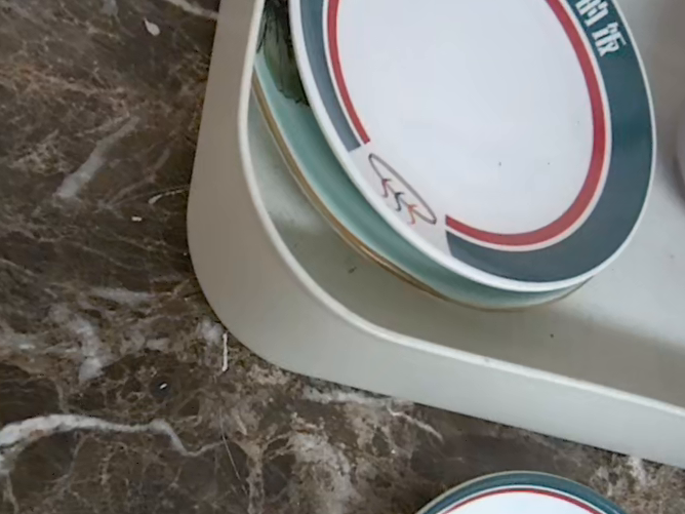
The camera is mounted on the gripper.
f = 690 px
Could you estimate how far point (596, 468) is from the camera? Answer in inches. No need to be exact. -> 12 in
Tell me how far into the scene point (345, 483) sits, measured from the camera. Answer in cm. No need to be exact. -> 25 cm
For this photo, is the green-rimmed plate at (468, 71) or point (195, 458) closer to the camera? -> Point (195, 458)
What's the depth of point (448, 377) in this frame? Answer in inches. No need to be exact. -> 8 in
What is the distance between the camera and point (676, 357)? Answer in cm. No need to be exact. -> 35 cm
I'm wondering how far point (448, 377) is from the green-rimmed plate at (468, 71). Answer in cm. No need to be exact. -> 16 cm
